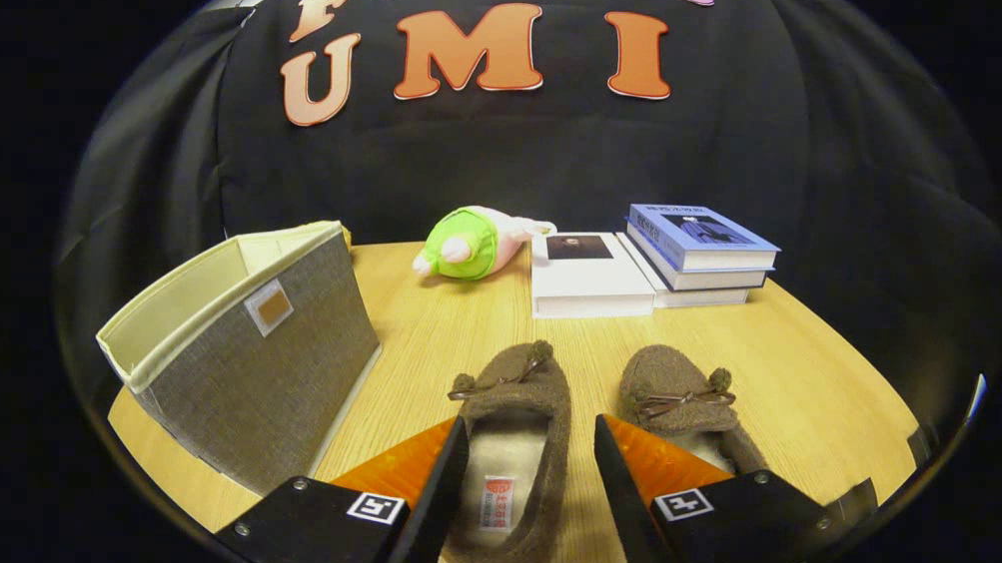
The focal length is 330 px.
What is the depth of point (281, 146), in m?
0.674
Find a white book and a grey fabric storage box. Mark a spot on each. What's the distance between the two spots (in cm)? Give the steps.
White book: at (590, 283), depth: about 44.3 cm
Grey fabric storage box: at (285, 328), depth: about 19.1 cm
Difference in the image plane: about 26.7 cm
Depth difference = 44.3 - 19.1 = 25.2 cm
Straight-line distance = sqrt(difference in the image plane^2 + depth difference^2) = sqrt(26.7^2 + 25.2^2) = 36.7 cm
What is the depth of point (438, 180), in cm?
75.0
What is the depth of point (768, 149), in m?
0.647
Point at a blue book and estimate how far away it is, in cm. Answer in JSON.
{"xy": [702, 241], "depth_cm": 40.4}
